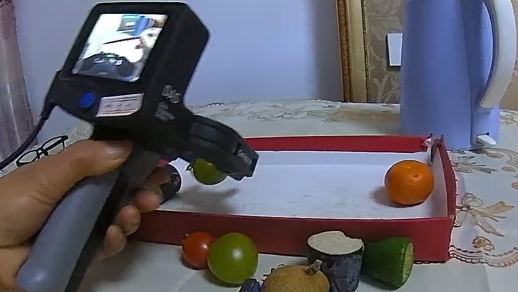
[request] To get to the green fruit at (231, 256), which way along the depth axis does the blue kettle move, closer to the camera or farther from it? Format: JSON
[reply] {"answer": "closer"}
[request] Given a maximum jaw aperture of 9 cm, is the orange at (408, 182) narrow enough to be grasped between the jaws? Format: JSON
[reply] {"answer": true}
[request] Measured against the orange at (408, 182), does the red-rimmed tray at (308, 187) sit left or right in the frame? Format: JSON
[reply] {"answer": "left"}
